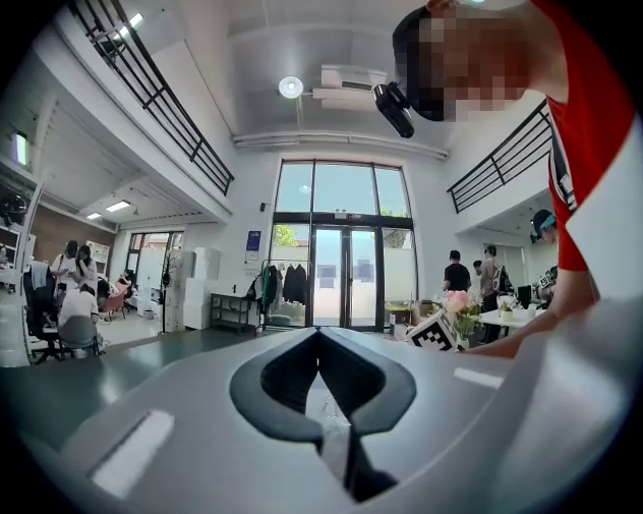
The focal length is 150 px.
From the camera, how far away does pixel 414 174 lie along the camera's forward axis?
3.86 m

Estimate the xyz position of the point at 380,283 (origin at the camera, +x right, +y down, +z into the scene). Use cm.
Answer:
(141.0, 64.2, 355.9)

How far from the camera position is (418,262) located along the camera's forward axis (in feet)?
11.74

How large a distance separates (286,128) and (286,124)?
0.724 feet

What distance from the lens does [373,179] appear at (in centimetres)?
408.1

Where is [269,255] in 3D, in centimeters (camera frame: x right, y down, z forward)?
(-126.6, -2.3, 360.2)

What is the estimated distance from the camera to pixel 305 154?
3.96 meters

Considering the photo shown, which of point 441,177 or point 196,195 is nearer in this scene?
point 196,195

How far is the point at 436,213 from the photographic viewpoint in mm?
3647

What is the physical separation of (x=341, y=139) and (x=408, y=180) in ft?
7.37

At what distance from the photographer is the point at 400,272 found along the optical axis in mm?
3637

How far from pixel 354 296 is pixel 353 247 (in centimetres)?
118.5

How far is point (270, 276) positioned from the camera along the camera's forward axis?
2.98 m

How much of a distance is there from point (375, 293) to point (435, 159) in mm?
4760

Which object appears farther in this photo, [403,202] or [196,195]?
[403,202]

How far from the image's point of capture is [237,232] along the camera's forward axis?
340.2 cm

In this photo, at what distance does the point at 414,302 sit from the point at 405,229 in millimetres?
1912

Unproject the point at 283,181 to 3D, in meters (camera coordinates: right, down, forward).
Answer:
(-1.087, -2.155, 4.054)

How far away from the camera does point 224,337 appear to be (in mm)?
2413

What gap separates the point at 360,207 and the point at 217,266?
3.91m
